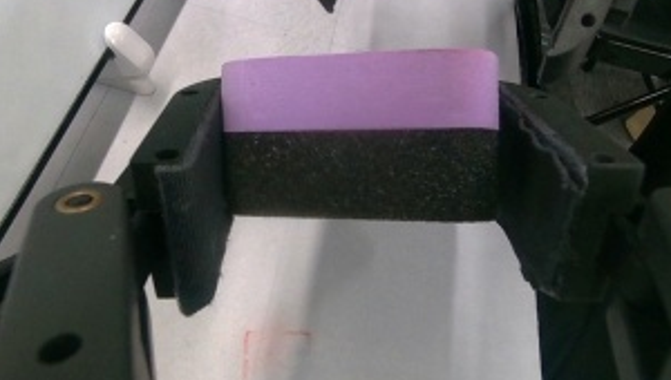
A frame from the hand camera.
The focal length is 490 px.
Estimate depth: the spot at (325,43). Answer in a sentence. The z-distance from the camera to the spot at (325,43) is 25.5 cm.
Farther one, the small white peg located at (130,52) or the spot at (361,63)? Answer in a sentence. Of the small white peg located at (130,52) and the spot at (361,63), the more distant from the viewpoint is the small white peg located at (130,52).
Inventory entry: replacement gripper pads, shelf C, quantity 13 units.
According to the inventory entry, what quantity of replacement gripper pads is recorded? 13 units
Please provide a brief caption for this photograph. Gripper holding a two-toned block
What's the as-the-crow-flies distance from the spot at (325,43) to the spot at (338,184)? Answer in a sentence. The 3D distance between the spot at (325,43) and the spot at (338,184) comes to 17.5 cm.
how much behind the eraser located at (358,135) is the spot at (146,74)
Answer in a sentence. Behind the eraser located at (358,135), at a greater camera distance, sits the spot at (146,74), by 10.7 cm.
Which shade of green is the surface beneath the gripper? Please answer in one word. White
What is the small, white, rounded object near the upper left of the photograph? It is a white peg or knob with a rounded head.
